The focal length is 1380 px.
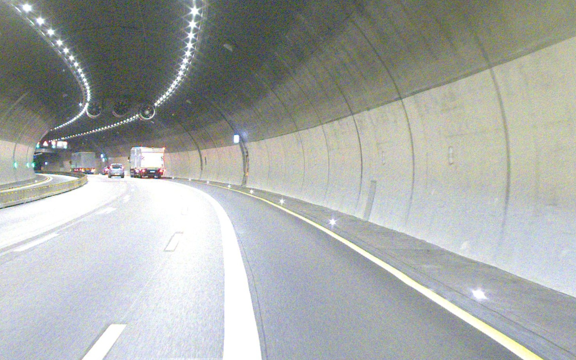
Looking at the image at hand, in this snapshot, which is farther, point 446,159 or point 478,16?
point 446,159

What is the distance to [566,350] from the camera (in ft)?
37.7

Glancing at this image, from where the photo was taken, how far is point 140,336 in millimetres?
12457

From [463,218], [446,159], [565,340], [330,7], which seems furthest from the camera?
[330,7]

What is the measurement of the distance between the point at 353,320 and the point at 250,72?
175ft

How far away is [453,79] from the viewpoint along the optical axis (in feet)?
82.1

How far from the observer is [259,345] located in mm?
11909

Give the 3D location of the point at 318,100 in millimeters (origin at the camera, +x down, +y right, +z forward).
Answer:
(-2945, 1137, 51200)

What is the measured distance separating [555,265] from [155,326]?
6558 millimetres

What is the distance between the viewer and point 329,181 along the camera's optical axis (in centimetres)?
5529

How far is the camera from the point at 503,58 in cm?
2037

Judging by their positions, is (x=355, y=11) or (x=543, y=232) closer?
(x=543, y=232)

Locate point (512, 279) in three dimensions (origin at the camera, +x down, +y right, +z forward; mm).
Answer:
(1367, 3123, 19197)

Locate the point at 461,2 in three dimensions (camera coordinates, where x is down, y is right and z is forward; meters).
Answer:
(-2.68, 2.62, 20.98)

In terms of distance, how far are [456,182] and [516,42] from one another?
767cm

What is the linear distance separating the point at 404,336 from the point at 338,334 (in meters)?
0.63

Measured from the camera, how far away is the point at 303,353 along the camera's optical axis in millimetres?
11484

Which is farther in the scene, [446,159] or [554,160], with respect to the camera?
[446,159]

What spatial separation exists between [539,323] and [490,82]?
901 centimetres

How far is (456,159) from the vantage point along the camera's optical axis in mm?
26595

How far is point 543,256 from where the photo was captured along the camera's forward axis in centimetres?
1858

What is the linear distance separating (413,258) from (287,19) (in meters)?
19.7

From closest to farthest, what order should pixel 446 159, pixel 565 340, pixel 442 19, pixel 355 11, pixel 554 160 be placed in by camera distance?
pixel 565 340, pixel 554 160, pixel 442 19, pixel 446 159, pixel 355 11
